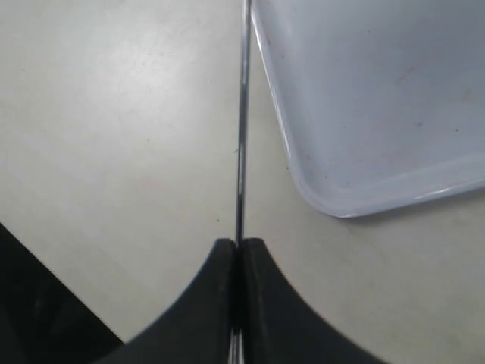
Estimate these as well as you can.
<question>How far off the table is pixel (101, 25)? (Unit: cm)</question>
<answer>0.0 centimeters</answer>
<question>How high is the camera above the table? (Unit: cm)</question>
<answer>23.0 centimeters</answer>
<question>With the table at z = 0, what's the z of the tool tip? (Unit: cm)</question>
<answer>11.7 centimeters</answer>
